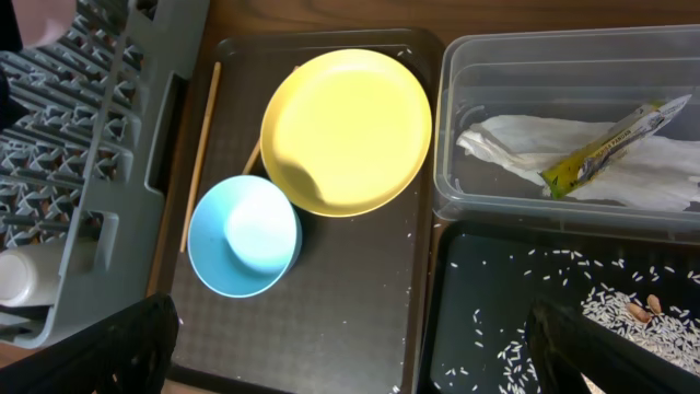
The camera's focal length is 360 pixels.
<question>How much should the claw move across and up or down to aim at the chopstick located at [217, 66]? Reply in plain English.</question>
<answer>Jog 6.6 inches left and 1.3 inches up.</answer>
<question>Along the gripper's pointing direction, how far is the fingertip plane from the chopstick located at [217, 66]? Reply in plain English.</question>
<answer>I'd say 15.9 inches.</answer>
<question>gripper has to go right for the black tray located at [489, 288]?</question>
<answer>Yes</answer>
<question>The blue bowl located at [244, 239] within 7 inches of the fingers' ends?</question>
<answer>No</answer>
<question>How far in front of the end effector tip, along its axis, is the black tray located at [489, 288]? Reply in plain English.</question>
<answer>Approximately 7.6 inches.</answer>
